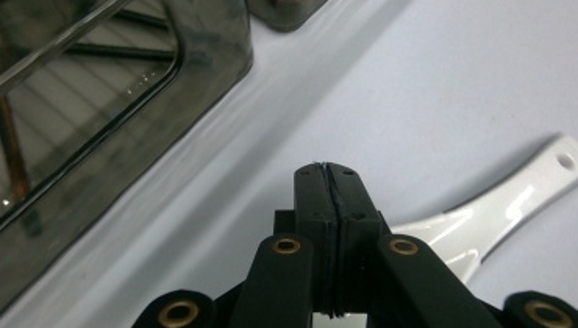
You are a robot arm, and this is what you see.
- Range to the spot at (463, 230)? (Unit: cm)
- That's 10.3 centimetres.
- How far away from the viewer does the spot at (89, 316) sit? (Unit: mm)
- The spot at (89, 316) sits about 109 millimetres away.
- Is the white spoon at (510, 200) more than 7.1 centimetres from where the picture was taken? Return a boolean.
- true
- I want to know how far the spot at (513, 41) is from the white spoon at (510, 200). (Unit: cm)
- Looks like 7.7 centimetres.
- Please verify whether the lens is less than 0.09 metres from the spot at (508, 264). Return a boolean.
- false
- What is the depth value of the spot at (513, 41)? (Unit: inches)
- I'd say 5.9 inches.
